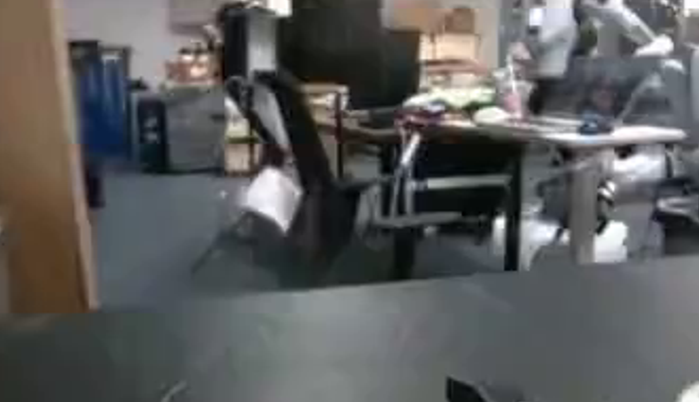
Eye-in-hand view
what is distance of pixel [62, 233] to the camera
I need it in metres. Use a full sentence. Pixel [62, 233] appears at a camera distance of 1.075 metres.
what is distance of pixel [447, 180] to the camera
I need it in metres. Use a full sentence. Pixel [447, 180] appears at a camera distance of 4.132 metres.
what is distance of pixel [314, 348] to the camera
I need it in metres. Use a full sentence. Pixel [314, 348] appears at a camera distance of 0.525 metres.
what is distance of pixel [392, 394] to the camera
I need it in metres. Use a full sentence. Pixel [392, 394] appears at a camera distance of 0.453 metres.
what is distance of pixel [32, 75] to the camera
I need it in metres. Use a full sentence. Pixel [32, 75] appears at a camera distance of 1.036 metres.
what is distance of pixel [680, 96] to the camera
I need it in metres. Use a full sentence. Pixel [680, 96] appears at a camera distance of 2.194 metres.
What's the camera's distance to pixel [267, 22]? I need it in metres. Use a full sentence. The estimated depth of pixel [267, 22] from the camera is 3.399 metres.
